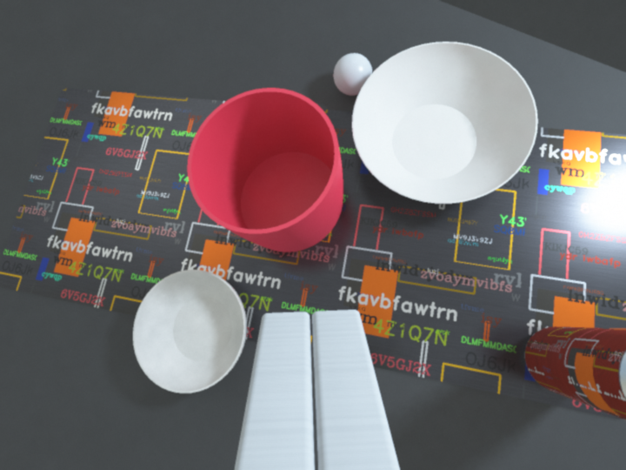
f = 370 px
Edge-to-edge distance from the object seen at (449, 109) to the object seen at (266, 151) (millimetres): 19 millimeters
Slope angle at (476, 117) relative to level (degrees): 40 degrees
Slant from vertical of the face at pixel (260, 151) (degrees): 5 degrees
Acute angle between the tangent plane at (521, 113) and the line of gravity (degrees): 35 degrees
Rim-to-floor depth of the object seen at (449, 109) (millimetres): 42 millimeters
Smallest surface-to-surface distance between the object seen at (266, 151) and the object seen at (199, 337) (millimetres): 43 millimeters
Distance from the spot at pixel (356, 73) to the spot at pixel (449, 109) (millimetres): 100 millimeters
